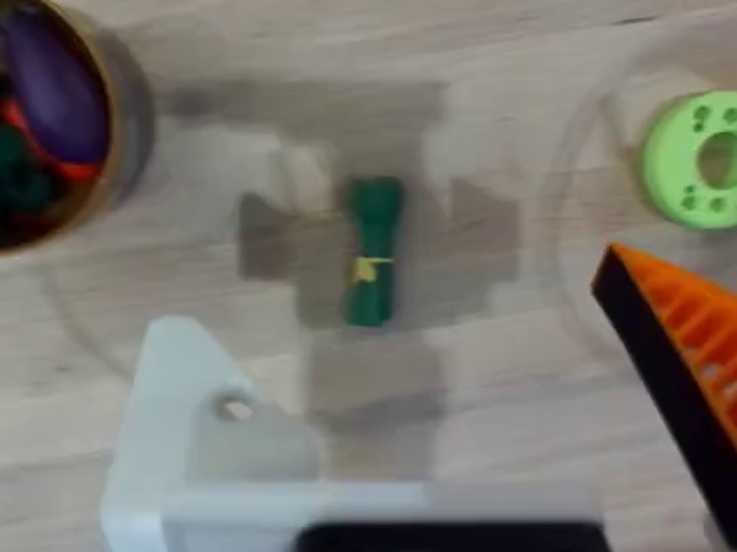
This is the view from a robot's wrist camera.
[request] Please report the distance between the lens and the dark green vegetable near <372, 251>. A rough figure will do.
[reply] 41cm.
[request] Please report the distance between the lens and the empty holder near <677, 163>. A rough figure will do.
[reply] 43cm.
[request] Please report the distance between the lens and pixel <173, 5>. A rough figure will do.
[reply] 40cm.
[request] Please report the distance between the lens and pixel <126, 82>. A rough figure will do.
[reply] 40cm.
[request] Please report the distance between the lens and pixel <4, 54>. A rough figure will do.
[reply] 31cm.
[request] Please report the distance between the lens and pixel <481, 148>. A rough figure will do.
[reply] 43cm.
[request] Depth estimate for pixel <233, 306>, please. A rough figure will do.
[reply] 42cm.
[request] How far away from the viewer does pixel <245, 14> sit? A rough figure will do.
[reply] 41cm.
